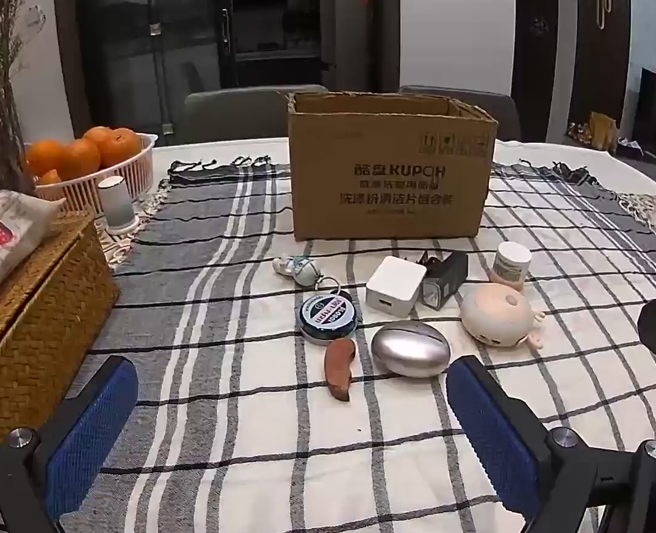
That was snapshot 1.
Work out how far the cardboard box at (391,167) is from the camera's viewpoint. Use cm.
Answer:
About 39.2 centimeters
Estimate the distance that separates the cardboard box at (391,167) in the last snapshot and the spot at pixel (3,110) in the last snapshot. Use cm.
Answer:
About 47.5 centimeters
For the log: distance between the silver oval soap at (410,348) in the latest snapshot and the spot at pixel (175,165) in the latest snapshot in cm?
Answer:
About 59.0 centimeters
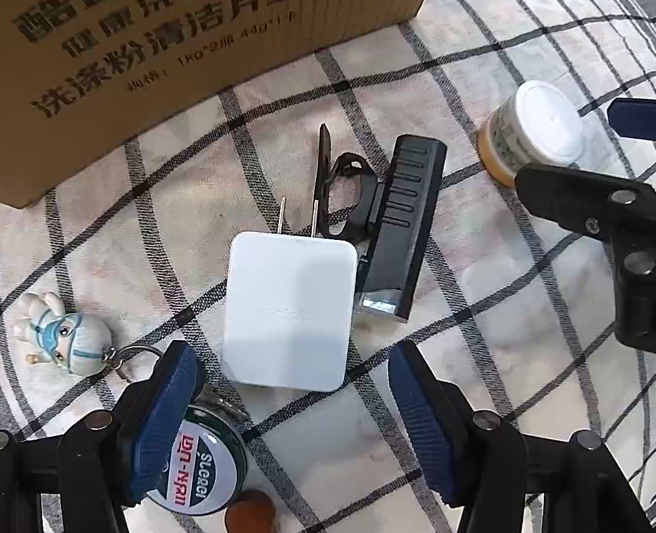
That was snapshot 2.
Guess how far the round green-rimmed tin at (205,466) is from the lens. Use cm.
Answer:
About 12.5 centimeters
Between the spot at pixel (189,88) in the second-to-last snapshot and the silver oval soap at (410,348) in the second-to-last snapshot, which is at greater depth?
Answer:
The spot at pixel (189,88) in the second-to-last snapshot
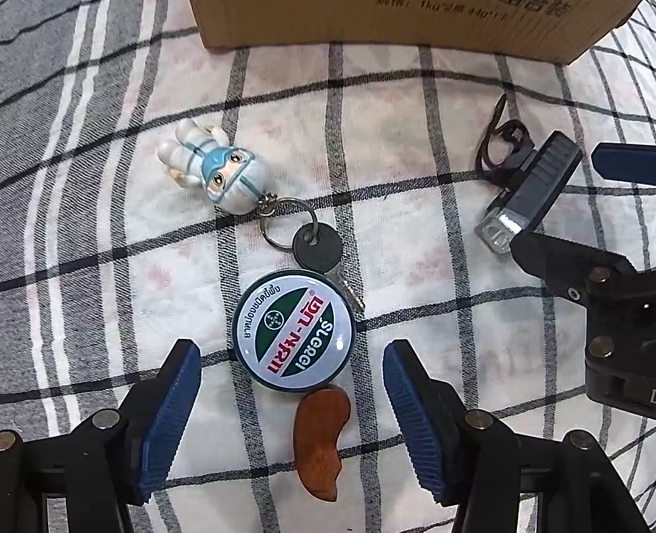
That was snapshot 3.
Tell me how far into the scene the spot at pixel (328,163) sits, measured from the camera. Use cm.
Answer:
About 16.9 centimeters
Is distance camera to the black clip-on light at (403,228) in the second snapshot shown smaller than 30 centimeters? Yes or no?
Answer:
Yes
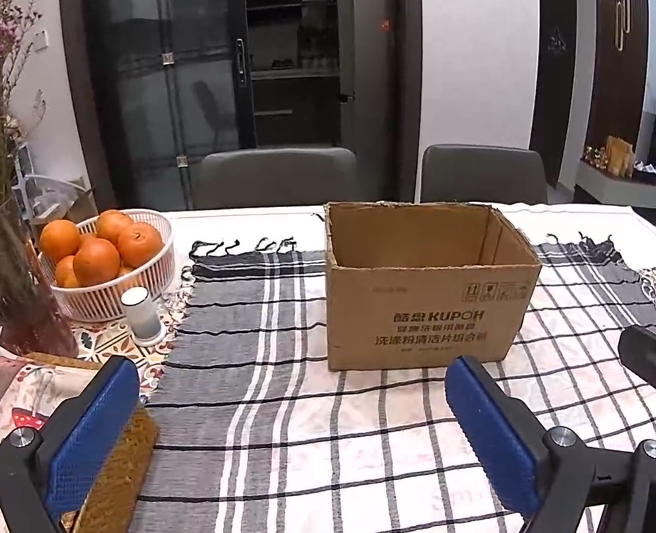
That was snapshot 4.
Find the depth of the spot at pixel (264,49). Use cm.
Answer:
About 318.2 centimeters
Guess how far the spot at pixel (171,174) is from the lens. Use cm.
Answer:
About 169.8 centimeters
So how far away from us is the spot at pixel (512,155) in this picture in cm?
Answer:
About 87.3 centimeters
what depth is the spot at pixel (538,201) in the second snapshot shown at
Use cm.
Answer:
About 11.0 centimeters
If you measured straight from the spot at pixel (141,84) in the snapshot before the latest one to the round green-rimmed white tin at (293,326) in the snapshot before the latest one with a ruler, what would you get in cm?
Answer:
About 14.6 centimeters
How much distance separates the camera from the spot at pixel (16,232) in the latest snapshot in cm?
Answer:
About 31.8 centimeters
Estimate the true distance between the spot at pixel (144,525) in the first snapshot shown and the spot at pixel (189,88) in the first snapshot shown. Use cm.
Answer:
About 177.3 centimeters
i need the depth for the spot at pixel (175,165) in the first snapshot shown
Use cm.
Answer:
About 66.7 centimeters
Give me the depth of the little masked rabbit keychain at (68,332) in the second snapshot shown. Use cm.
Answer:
About 12.0 centimeters
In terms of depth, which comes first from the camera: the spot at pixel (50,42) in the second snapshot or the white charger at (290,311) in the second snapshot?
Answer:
The spot at pixel (50,42) in the second snapshot
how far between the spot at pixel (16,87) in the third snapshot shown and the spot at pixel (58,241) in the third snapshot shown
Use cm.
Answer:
About 11.5 centimeters
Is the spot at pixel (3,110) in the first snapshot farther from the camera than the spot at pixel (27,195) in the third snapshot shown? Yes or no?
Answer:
Yes
